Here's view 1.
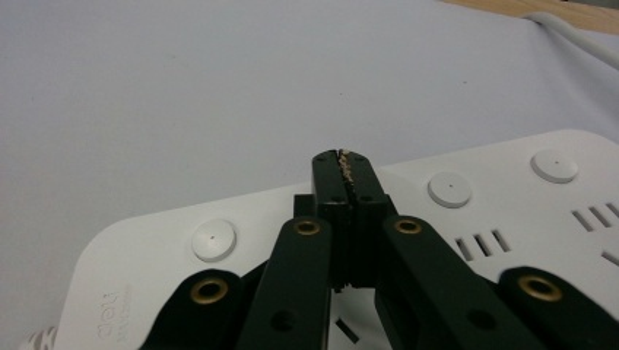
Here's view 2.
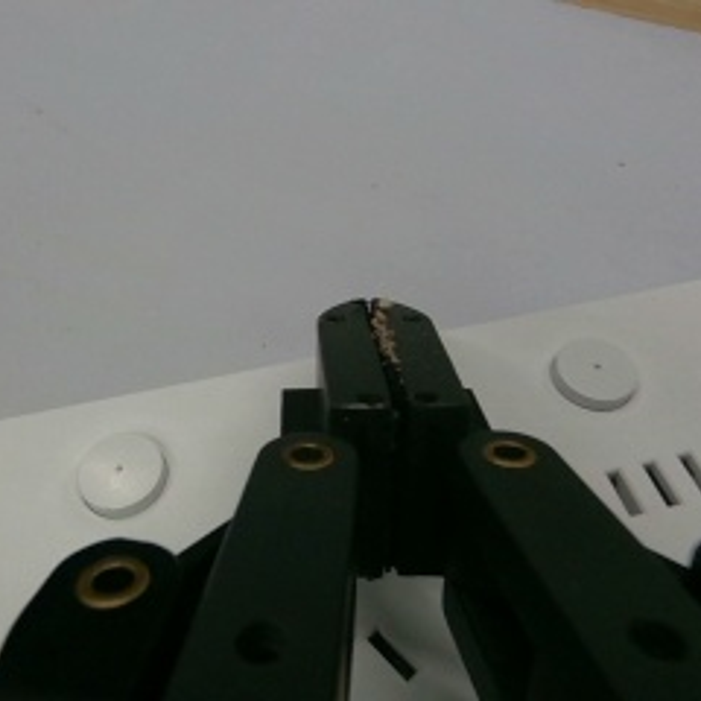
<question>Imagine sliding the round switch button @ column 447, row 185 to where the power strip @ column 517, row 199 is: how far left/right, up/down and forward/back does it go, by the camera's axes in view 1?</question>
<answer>0.9 inches right, 0.2 inches down, 0.1 inches back</answer>
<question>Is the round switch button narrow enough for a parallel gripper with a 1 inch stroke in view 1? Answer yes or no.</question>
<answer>Yes</answer>
